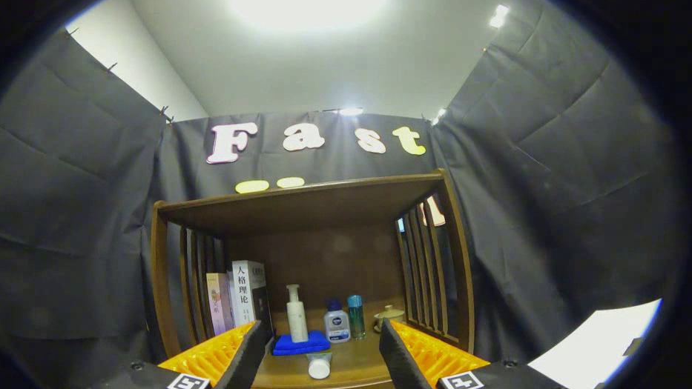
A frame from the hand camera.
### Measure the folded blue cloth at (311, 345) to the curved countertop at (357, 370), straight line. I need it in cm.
Around 15.5cm, point to point.

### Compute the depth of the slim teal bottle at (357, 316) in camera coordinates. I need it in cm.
Its depth is about 53.9cm.

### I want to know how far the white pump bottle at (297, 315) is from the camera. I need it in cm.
The camera is 52.0cm from the white pump bottle at (297, 315).

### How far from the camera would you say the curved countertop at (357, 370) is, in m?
Its depth is about 0.339m.

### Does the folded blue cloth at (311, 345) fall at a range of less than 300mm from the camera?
no

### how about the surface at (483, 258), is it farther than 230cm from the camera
no

